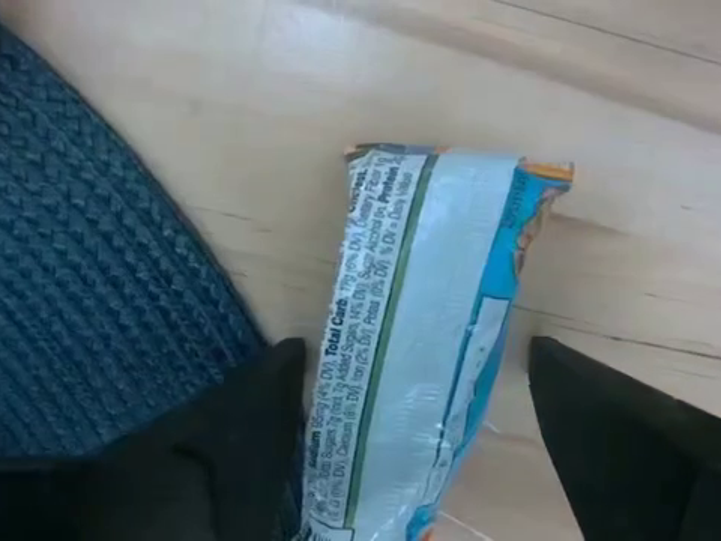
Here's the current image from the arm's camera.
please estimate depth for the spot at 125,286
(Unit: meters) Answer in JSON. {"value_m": 0.106}
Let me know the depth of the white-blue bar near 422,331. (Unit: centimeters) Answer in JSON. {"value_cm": 8.6}
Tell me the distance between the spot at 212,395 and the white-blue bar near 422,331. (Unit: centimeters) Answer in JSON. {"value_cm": 3.6}
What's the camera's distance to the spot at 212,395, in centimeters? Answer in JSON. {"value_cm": 7.7}
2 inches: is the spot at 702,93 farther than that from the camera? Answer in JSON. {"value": true}
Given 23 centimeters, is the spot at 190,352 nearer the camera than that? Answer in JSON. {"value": true}
